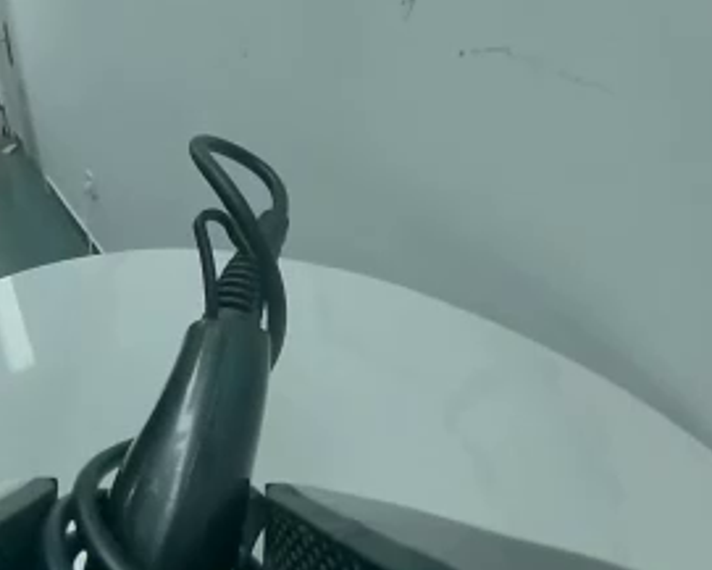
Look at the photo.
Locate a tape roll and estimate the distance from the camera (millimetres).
Not found.
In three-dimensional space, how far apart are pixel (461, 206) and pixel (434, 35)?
147 mm.
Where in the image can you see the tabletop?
(479, 400)
